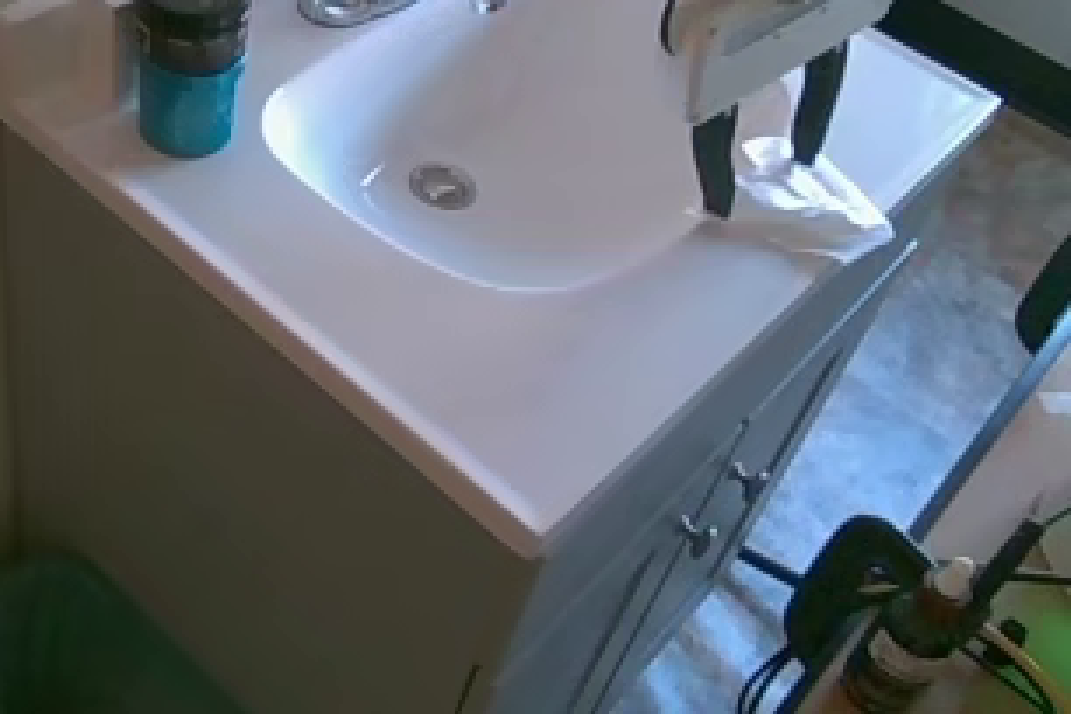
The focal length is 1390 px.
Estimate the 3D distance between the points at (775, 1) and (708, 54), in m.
0.06
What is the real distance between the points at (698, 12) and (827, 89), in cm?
16.4
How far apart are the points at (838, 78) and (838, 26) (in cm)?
5.2
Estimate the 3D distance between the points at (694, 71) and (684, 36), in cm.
2.2
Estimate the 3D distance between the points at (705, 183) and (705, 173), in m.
0.01
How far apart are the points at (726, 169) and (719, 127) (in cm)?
3.7
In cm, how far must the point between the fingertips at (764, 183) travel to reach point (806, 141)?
4.3
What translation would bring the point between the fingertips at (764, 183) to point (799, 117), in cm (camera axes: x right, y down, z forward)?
2.5, -4.5, 0.2
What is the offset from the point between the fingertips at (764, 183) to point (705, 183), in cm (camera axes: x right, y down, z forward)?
-4.8, 0.1, -2.9
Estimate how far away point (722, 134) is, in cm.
87.1
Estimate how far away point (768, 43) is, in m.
0.85
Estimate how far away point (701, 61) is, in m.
0.81
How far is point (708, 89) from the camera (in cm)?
83.0
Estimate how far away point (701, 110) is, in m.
0.83
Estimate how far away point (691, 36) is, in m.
0.81
